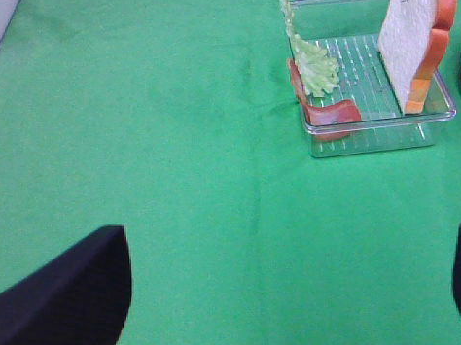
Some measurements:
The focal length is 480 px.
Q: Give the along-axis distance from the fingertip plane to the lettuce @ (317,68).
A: About 397 mm, forward only.
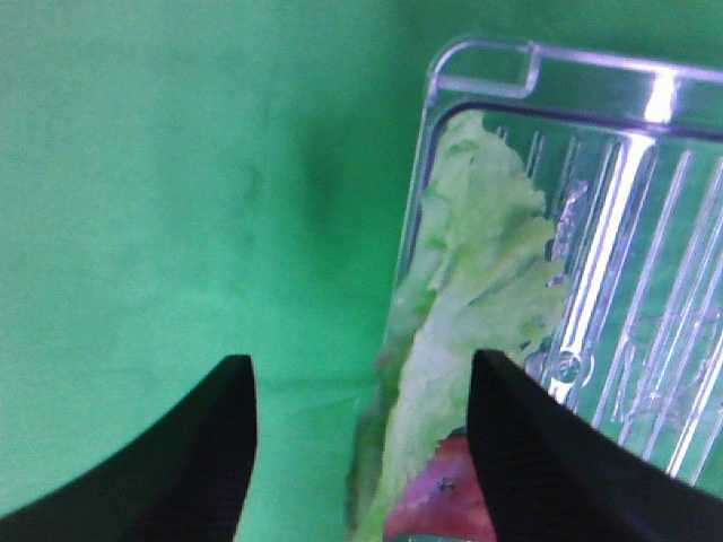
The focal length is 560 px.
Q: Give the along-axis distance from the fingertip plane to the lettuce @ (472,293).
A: About 50 mm, forward only.
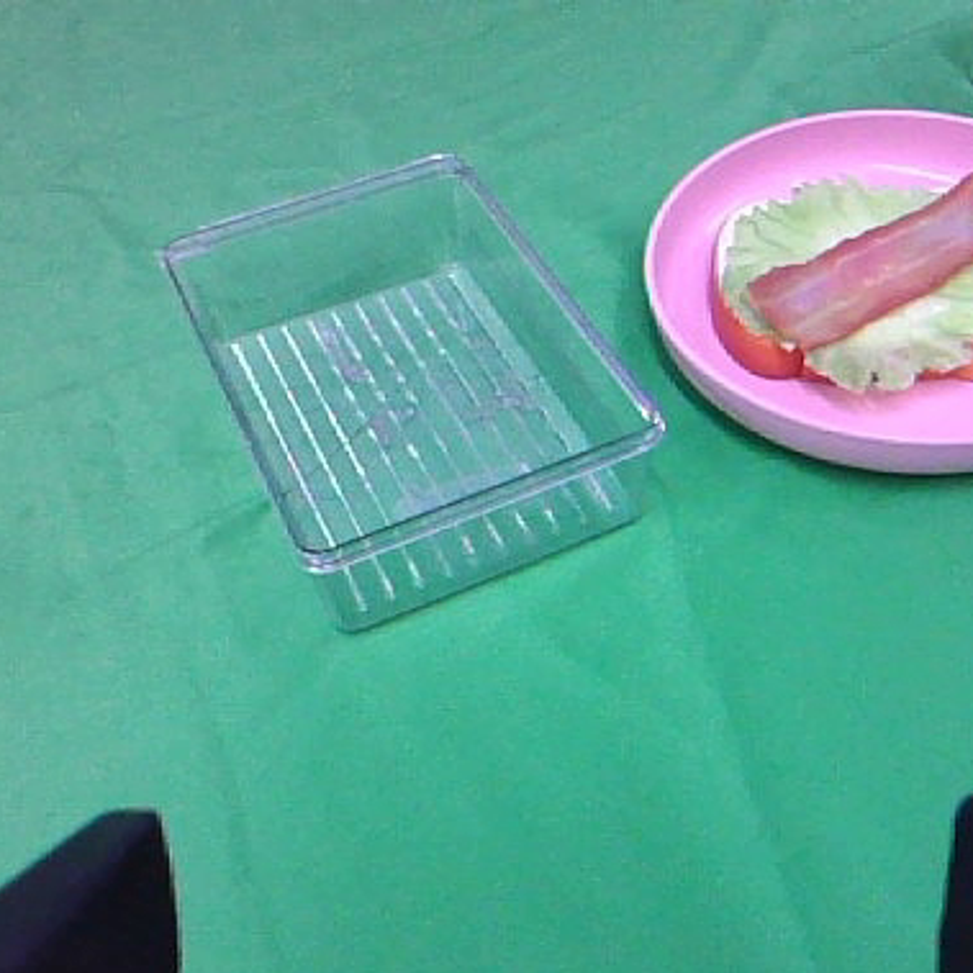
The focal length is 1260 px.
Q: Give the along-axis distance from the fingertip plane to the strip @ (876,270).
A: About 411 mm, forward only.
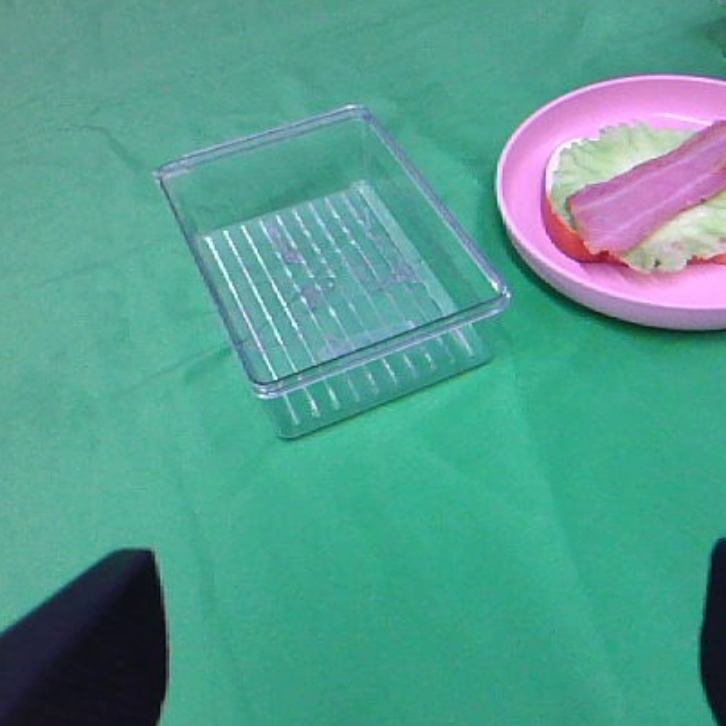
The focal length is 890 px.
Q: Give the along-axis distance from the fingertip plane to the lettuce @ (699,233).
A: About 384 mm, forward only.
